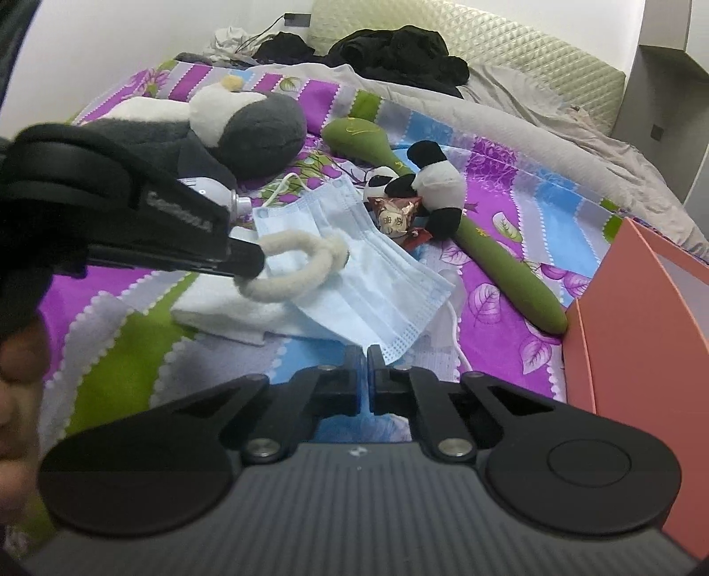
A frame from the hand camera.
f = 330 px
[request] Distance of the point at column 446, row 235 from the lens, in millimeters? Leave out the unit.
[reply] 307
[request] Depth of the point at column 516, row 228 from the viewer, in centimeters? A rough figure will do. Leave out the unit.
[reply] 38
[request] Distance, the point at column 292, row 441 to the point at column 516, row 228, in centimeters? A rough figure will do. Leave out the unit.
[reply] 39
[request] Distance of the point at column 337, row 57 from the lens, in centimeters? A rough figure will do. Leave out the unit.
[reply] 80
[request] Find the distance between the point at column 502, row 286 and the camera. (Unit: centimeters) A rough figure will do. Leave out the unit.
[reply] 28
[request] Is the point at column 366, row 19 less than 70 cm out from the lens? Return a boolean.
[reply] false
